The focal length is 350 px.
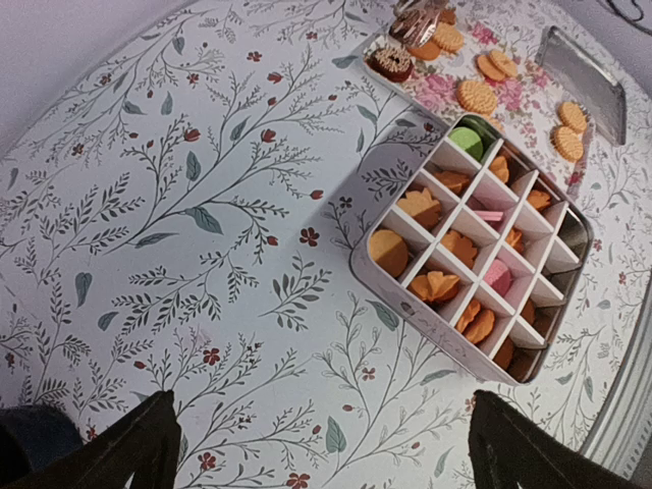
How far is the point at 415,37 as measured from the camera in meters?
0.344

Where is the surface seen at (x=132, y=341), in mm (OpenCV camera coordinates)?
(-158, 85, 251)

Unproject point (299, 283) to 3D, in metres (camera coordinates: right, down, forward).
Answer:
(-0.020, 0.036, 0.281)

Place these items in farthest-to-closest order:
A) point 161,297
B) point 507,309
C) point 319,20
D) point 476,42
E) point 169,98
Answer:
point 476,42 → point 319,20 → point 169,98 → point 161,297 → point 507,309

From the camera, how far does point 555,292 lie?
0.253 metres

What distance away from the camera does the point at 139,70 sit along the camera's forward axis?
0.319m

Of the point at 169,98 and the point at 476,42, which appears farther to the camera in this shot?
the point at 476,42

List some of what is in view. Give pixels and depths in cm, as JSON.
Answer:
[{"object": "tablecloth", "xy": [204, 203], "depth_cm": 28.9}]

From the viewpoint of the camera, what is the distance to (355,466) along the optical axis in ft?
0.805

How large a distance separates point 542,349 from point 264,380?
23.1 centimetres

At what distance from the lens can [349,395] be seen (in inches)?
10.29

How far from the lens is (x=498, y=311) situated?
0.823ft

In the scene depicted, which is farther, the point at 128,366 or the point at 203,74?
the point at 203,74

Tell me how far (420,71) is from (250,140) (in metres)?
0.210

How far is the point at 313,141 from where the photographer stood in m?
0.318

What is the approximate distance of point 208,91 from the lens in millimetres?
320

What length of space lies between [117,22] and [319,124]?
287 mm

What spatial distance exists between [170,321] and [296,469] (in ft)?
0.522
